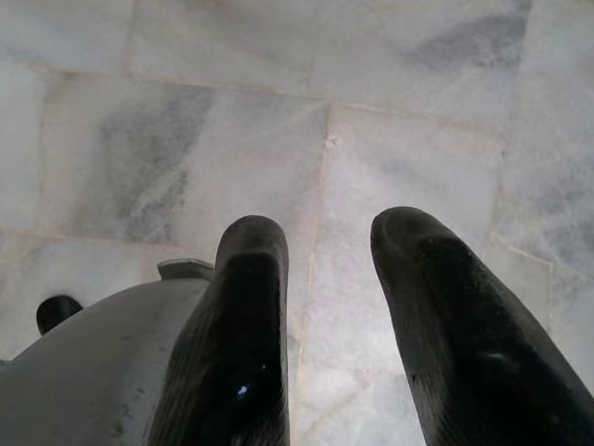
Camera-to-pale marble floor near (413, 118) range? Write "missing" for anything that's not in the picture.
About 0.650 m.
